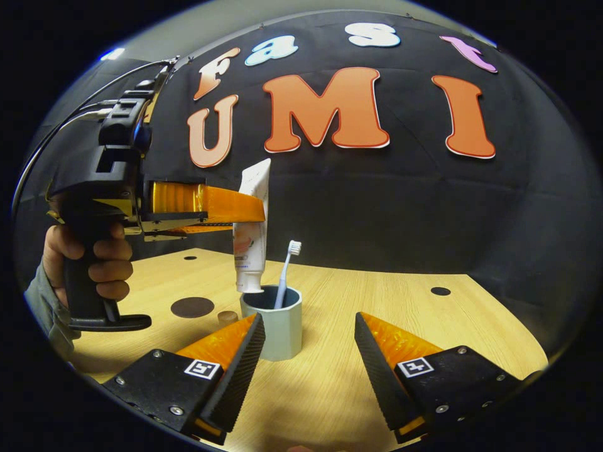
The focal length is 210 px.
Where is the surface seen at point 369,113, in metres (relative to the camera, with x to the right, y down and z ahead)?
(0.170, -0.327, 0.416)

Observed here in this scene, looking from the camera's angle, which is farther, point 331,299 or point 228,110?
point 228,110

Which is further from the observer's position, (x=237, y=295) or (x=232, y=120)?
(x=232, y=120)

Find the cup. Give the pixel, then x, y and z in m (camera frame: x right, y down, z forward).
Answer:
[273, 323], at (-0.033, 0.128, 0.207)

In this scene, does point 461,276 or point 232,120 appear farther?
point 232,120

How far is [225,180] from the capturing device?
0.647 m

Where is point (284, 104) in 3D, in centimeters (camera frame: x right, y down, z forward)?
(-5.3, -40.1, 48.5)

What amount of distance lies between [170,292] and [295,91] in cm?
68.9

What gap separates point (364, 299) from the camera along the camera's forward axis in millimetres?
393

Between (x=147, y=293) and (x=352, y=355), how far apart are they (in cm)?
46.5

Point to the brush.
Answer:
(284,275)

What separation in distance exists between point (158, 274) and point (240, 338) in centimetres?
55.3

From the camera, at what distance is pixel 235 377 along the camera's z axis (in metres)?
0.066

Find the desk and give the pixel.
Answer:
(405, 326)

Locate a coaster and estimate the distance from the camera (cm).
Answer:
(192, 307), 33.4 cm

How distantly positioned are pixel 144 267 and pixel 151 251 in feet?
0.765

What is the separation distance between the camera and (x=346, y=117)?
0.441 m

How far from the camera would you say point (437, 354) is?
0.197 feet

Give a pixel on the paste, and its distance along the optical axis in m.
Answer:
(250, 232), 0.205 m

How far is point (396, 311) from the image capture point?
0.326 meters

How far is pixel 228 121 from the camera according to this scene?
0.568 m

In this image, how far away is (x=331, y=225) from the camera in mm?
563
